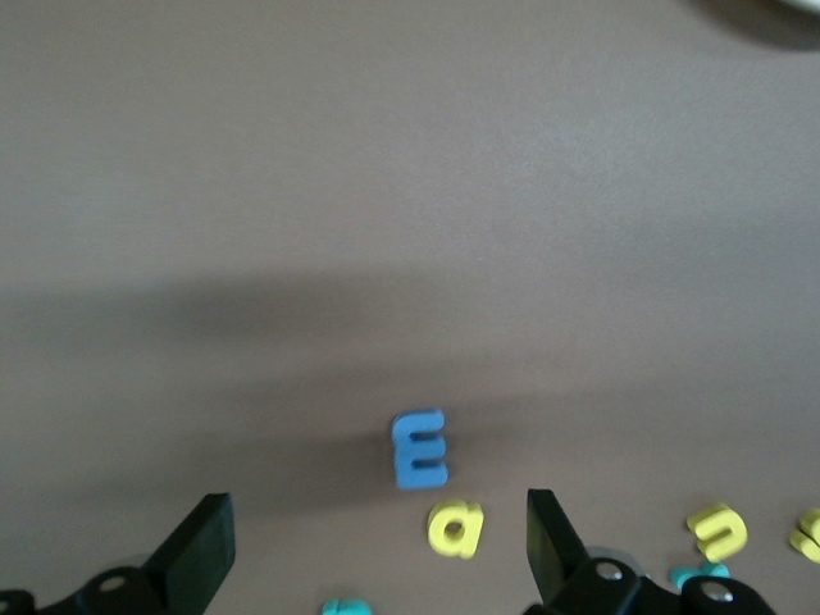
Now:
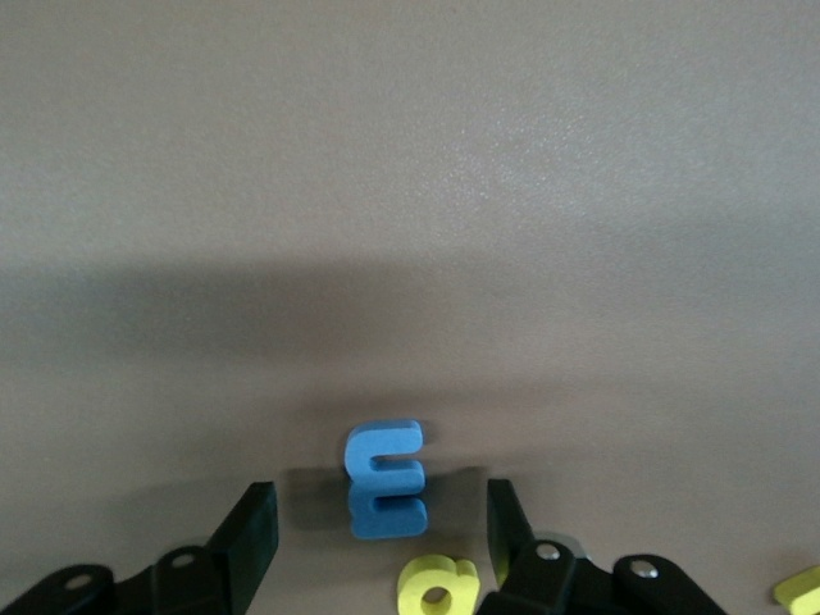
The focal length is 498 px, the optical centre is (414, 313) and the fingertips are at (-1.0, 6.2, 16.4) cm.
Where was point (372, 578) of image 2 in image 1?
[407, 507]
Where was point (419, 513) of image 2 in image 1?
[443, 470]
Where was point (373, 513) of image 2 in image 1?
[411, 470]
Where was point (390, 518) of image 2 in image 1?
[422, 473]
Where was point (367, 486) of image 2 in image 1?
[406, 452]
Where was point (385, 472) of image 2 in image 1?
[419, 443]
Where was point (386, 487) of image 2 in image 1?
[419, 454]
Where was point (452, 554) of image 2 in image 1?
[466, 498]
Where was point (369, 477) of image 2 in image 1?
[408, 446]
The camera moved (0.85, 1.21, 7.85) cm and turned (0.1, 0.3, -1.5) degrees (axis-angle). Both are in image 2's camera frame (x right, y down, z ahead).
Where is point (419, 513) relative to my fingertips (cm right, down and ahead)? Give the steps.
In image 1: (443, 470)
Lens distortion: small
Without the rotation = (443, 470) rotated by (-0.1, -0.3, 1.5) degrees = (436, 472)
Shift in y = 472 - 513 = -41 px
Pixels from centre = 472 - 313 = 159 px
Depth = (focal length * move down - pixels from centre * move ahead) / shift = (498 * 1.21 - 159 * 7.85) / (-41) = (602.58 - 1248.15) / (-41) = -645.57 / (-41) = 15.7 cm
Right of the camera = (x - centre x) * depth / focal length = (419 - 414) * 15.7 / 498 = 0.2 cm
Down from the camera = (y - centre y) * depth / focal length = (513 - 313) * 15.7 / 498 = 6.3 cm
From the fingertips = (right, down, depth) - fingertips = (0.2, 6.3, 15.7) - (-1.0, 6.2, 16.4) = (1.2, 0.1, -0.7) cm
Is that point where the fingertips would close? yes
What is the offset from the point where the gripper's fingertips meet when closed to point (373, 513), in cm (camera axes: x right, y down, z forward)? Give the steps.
In image 1: (411, 470)
Lens distortion: small
Without the rotation = (411, 470) rotated by (-0.1, -0.3, 1.5) degrees = (404, 471)
Shift in y = 471 - 513 = -42 px
Pixels from centre = 471 - 313 = 158 px
Depth = (focal length * move down - pixels from centre * move ahead) / shift = (498 * 1.21 - 158 * 7.85) / (-42) = (602.58 - 1240.3) / (-42) = -637.72 / (-42) = 15.2 cm
Right of the camera = (x - centre x) * depth / focal length = (373 - 414) * 15.2 / 498 = -1.3 cm
Down from the camera = (y - centre y) * depth / focal length = (513 - 313) * 15.2 / 498 = 6.1 cm
From the fingertips = (right, down, depth) - fingertips = (-1.3, 6.1, 15.2) - (-1.0, 6.2, 16.4) = (-0.3, -0.1, -1.2) cm
Is that point where the fingertips would close? yes
